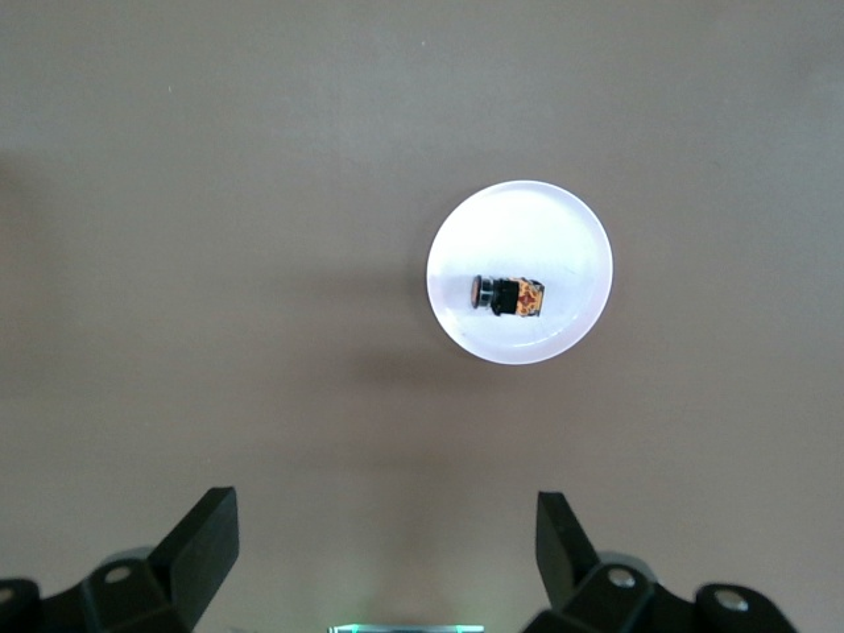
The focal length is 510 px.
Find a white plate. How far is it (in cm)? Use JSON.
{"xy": [529, 230], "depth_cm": 50.6}
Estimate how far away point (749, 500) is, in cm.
59.0
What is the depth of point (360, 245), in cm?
51.1
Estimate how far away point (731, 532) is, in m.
0.600
